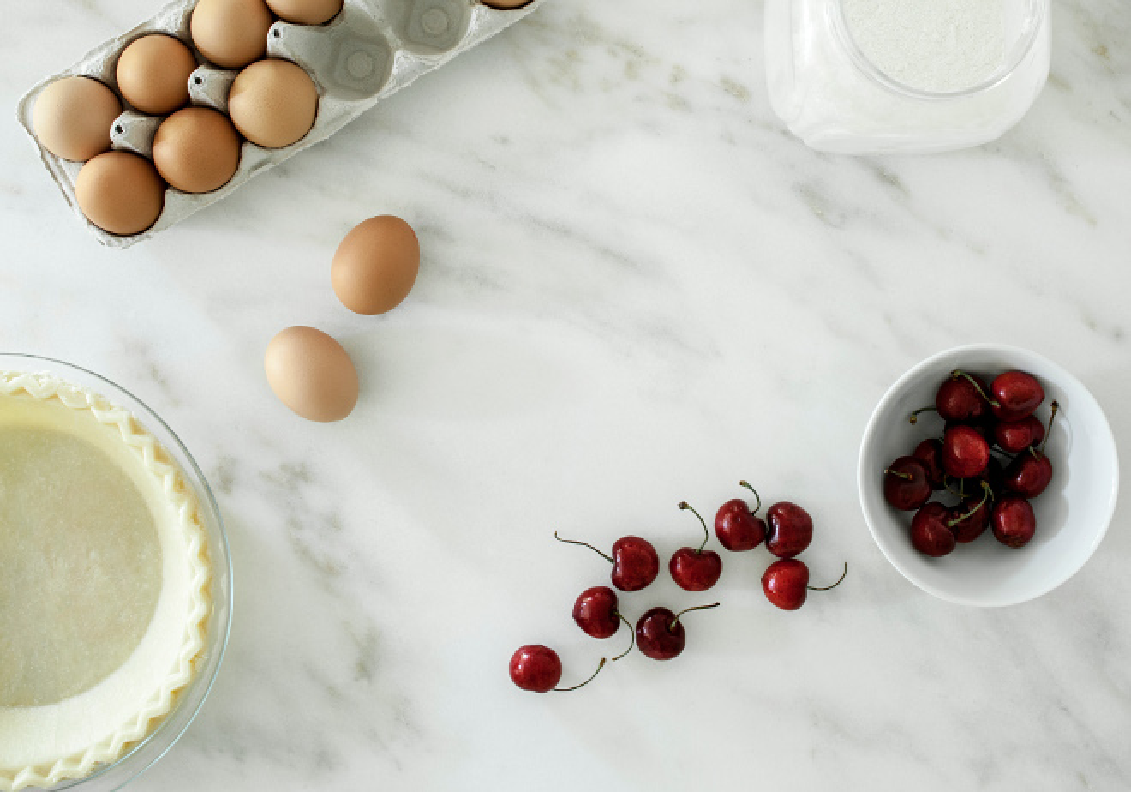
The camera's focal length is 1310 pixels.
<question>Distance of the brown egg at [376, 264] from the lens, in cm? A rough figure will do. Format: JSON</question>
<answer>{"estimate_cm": 73}</answer>
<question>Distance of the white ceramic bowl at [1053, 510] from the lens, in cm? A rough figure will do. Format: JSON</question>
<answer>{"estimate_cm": 73}</answer>
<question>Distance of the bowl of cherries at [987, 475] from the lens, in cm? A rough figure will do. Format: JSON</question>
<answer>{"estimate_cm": 75}</answer>
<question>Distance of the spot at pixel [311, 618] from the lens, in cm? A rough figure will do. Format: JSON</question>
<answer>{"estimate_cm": 77}</answer>
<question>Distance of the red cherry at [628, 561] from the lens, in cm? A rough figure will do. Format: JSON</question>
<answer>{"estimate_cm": 75}</answer>
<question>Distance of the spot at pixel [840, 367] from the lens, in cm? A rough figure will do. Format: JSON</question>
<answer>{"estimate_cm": 77}</answer>
